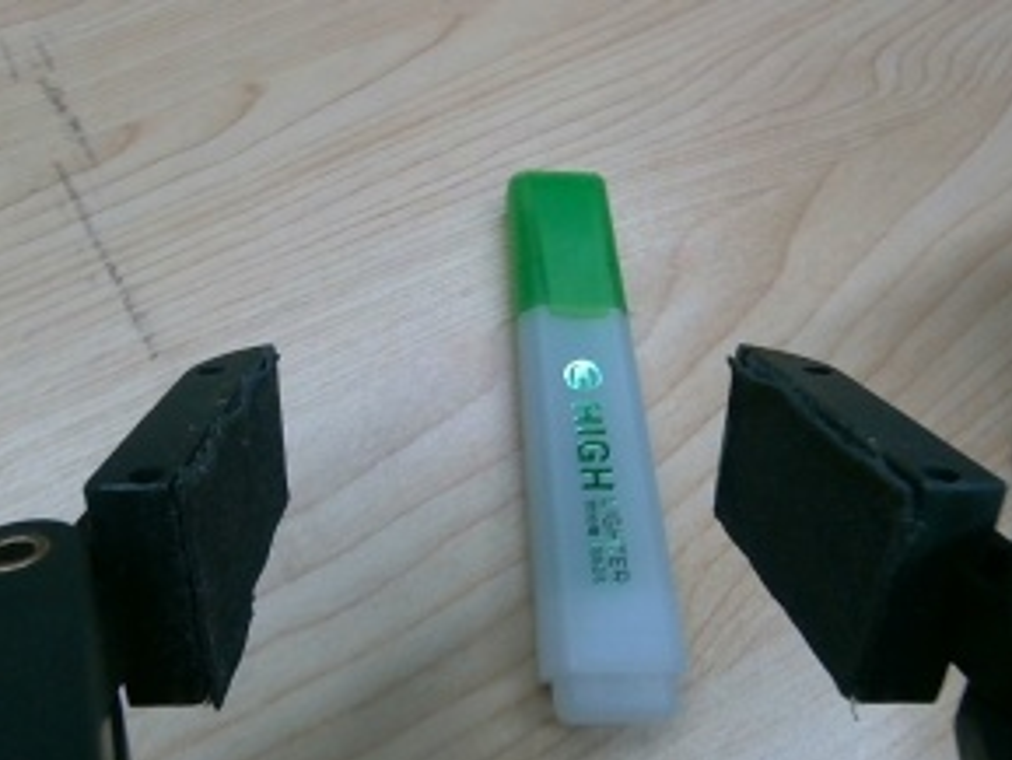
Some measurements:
Does the width of the highlighter exceed 1cm? Return a boolean.

True

